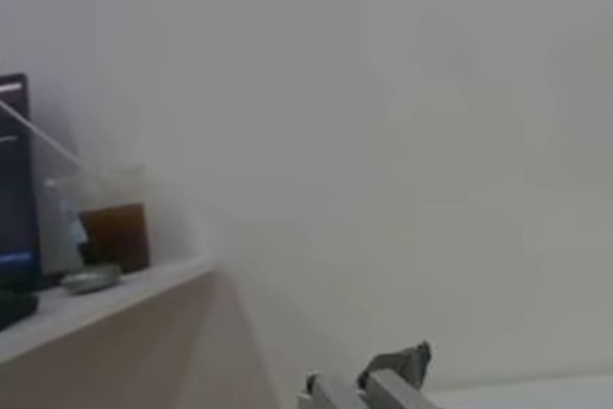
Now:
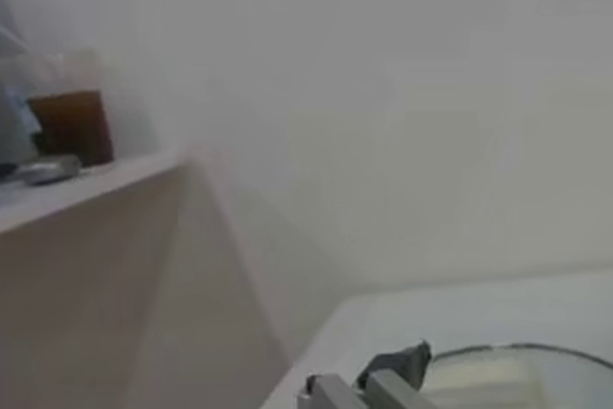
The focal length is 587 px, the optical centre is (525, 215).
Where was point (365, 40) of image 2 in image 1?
[388, 155]
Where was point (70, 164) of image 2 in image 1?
[111, 274]
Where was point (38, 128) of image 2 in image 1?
[84, 239]
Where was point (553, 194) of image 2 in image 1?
[566, 299]
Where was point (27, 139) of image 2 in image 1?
[74, 249]
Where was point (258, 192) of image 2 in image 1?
[283, 297]
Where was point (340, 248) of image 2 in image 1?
[359, 351]
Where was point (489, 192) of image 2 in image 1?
[504, 297]
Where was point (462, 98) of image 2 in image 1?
[478, 208]
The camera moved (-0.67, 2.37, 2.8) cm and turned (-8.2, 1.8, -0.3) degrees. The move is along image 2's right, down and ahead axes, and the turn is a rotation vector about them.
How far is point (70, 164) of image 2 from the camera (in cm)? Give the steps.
Match in image 1: (111, 274)
Lens distortion: too large to triangulate
Depth by eye ≈ 59.5 cm
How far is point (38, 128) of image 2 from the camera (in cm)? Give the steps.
Match in image 1: (84, 239)
Lens distortion: too large to triangulate
Depth by eye ≈ 62.4 cm
